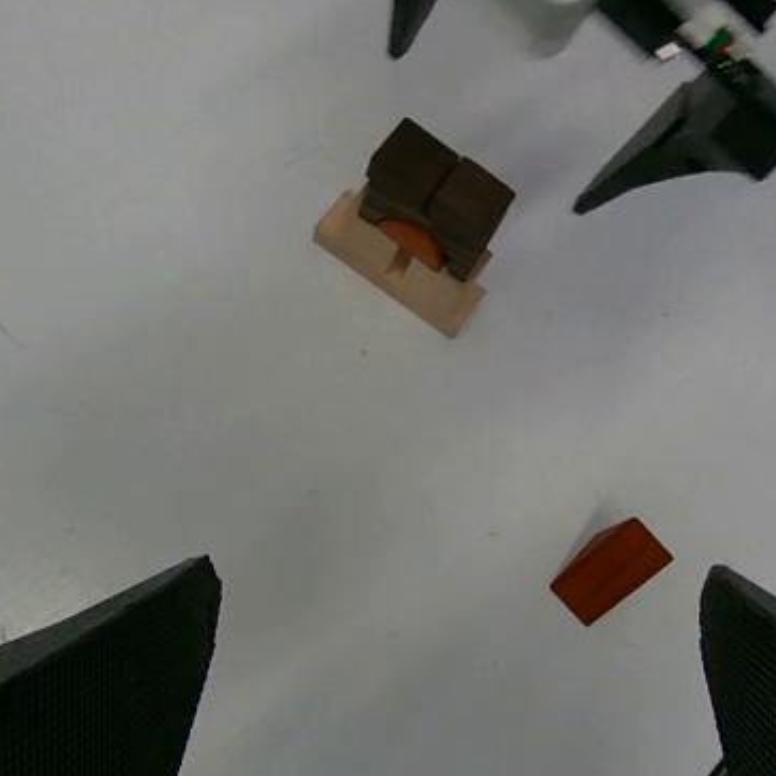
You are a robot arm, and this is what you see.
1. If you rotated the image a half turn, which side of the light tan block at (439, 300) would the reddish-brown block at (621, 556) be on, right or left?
left
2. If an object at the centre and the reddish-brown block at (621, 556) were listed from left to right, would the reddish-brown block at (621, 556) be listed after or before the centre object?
after
